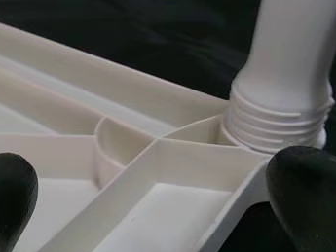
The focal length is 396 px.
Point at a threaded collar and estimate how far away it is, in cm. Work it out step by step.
Location: (281, 116)
Edge pixels: (224, 113), (323, 130)
Size in pixels = sqrt((323 - 224)^2 + (130 - 113)^2) = 100 px
True size ≈ 5.0 cm
Depth = focal length * true size / size in pixels = 396 * 5.0 / 100 = 19.8 cm
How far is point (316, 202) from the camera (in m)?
0.08
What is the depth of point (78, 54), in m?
0.27
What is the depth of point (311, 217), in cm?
8.4
